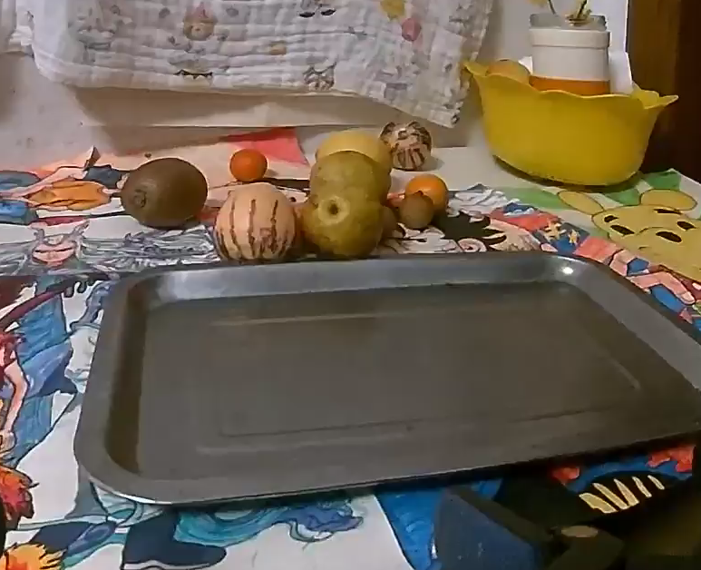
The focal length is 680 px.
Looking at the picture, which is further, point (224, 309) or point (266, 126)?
point (266, 126)

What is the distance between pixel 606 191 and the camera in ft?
2.090

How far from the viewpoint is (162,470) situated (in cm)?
23.8

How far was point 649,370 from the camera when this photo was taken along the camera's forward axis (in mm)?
330

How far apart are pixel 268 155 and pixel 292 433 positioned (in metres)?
0.433

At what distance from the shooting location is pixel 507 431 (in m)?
0.281

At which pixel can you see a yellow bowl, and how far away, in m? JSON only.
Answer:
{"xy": [563, 126], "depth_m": 0.589}

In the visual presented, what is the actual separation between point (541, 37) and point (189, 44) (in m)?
0.334

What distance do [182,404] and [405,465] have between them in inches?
4.13

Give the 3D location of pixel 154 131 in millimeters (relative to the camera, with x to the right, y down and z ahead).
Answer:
(-184, -150, 616)

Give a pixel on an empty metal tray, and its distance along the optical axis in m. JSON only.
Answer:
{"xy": [395, 469], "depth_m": 0.229}

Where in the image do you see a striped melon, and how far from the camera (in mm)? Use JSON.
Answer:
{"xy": [254, 224], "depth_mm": 391}

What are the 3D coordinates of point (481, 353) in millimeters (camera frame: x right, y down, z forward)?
(68, 34, 341)

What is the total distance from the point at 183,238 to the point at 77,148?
22.2 centimetres

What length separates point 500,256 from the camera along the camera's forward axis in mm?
424

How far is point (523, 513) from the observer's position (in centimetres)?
22.9

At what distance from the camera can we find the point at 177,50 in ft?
1.868

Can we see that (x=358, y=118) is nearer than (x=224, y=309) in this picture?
No

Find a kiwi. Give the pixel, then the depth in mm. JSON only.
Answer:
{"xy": [164, 191], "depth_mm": 458}

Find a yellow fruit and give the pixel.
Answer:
(355, 146)

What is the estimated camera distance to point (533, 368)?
0.330m

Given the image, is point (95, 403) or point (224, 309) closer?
point (95, 403)
